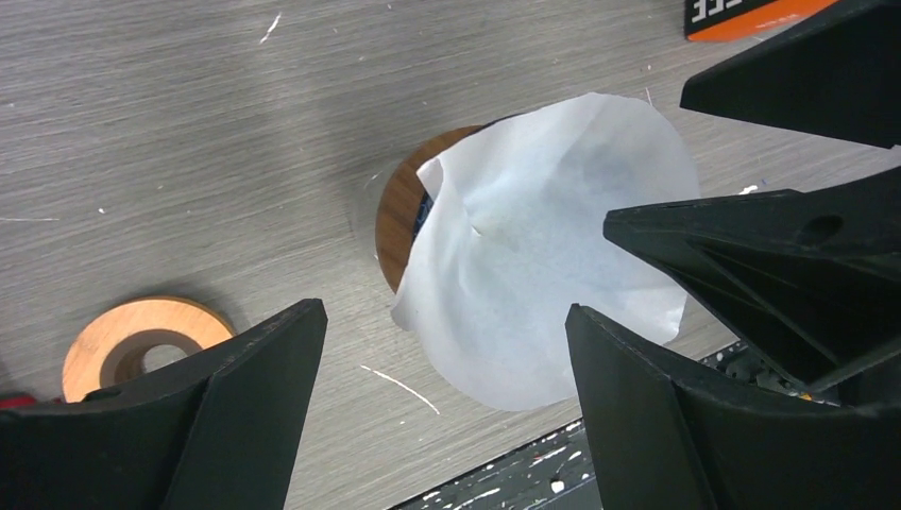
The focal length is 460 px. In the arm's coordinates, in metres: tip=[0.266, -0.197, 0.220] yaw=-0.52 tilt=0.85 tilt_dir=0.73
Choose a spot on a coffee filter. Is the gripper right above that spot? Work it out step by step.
Coffee filter: at (542, 266)
Where the gripper would land: (442, 312)
Error right in the picture ≈ 0.032 m
Error up in the picture ≈ 0.015 m
Picture right, in the arm's axes = (cos(yaw), sin(yaw)) = (cos(-0.52), sin(-0.52)) = (0.868, -0.497)
Picture up, in the arm's axes = (-sin(yaw), cos(yaw)) = (0.497, 0.868)
Move = error right × picture right + error up × picture up = 0.032 × (0.868, -0.497) + 0.015 × (0.497, 0.868) = (0.035, -0.003) m
Goal = tip + move = (0.266, -0.197) + (0.035, -0.003) = (0.301, -0.200) m
Length of the move = √(0.035² + (-0.003)²) = 0.035 m
Lined up (within 0.02 m)? 0.035 ≥ 0.02, so no
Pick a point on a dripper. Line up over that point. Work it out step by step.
Dripper: at (398, 218)
Where the gripper would land: (442, 312)
Error right in the picture ≈ 0.000 m
Error up in the picture ≈ 0.031 m
Picture right, in the arm's axes = (cos(yaw), sin(yaw)) = (cos(-0.52), sin(-0.52)) = (0.868, -0.497)
Picture up, in the arm's axes = (-sin(yaw), cos(yaw)) = (0.497, 0.868)
Move = error right × picture right + error up × picture up = 0.000 × (0.868, -0.497) + 0.031 × (0.497, 0.868) = (0.015, 0.027) m
Goal = tip + move = (0.266, -0.197) + (0.015, 0.027) = (0.281, -0.170) m
Length of the move = √(0.015² + 0.027²) = 0.031 m
Lined up before the move (within 0.02 m)? 0.031 ≥ 0.02, so no
